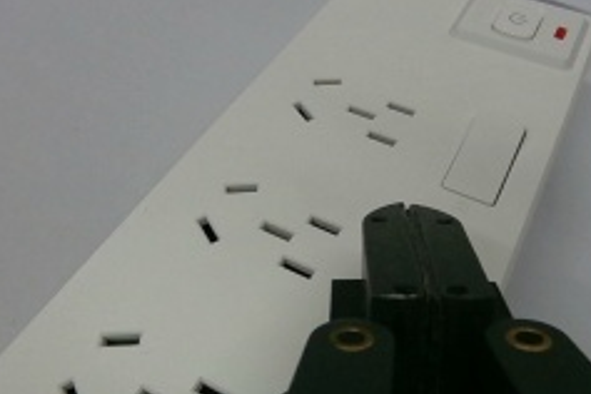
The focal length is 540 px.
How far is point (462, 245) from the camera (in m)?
0.088
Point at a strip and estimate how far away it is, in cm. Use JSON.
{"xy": [243, 228], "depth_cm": 12.4}
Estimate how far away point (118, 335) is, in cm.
10.9
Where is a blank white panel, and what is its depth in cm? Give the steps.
Location: (485, 163)
Opposite edges: (460, 146), (510, 168)
Size in pixels = √((510 − 460)² + (168 − 146)²) = 55 px
Actual size ≈ 1.4 cm
Distance = focal length × actual size / size in pixels = 540 × 1.4 / 55 = 13.7 cm
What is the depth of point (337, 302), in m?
0.088
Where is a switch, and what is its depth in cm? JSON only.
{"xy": [514, 23], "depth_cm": 16.8}
